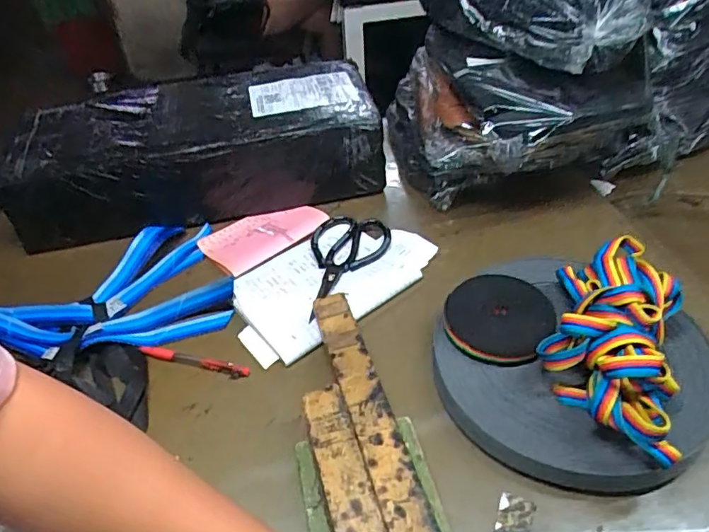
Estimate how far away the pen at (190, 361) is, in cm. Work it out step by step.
Edges: (139, 347), (249, 374)
Actual span across the line of sight ≈ 12.5 cm
Span in the image = √((249 - 139)² + (374 - 347)²) = 113 px
Focal length ≈ 530 px
Distance from the camera = focal length · actual span / span in the image = 530 · 12.5 / 113 = 58.6 cm
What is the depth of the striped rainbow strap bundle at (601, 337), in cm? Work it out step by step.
Edges: (634, 236), (634, 443)
Actual span across the line of sight ≈ 19.5 cm
Span in the image = 443 - 236 = 207 px
Distance from the camera = focal length · actual span / span in the image = 530 · 19.5 / 207 = 49.9 cm
